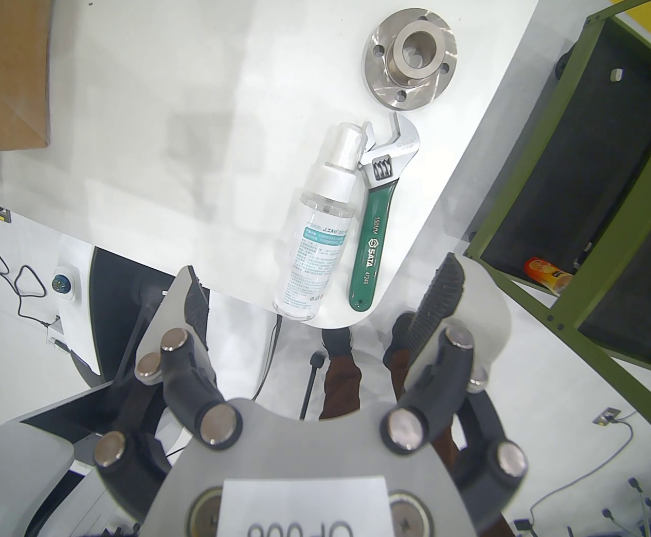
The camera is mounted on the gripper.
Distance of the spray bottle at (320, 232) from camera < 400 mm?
Yes
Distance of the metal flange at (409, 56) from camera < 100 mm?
No
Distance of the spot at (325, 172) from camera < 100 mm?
No
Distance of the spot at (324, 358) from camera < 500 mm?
No
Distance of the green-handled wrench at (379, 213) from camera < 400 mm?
Yes
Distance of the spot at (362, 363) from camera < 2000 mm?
Yes
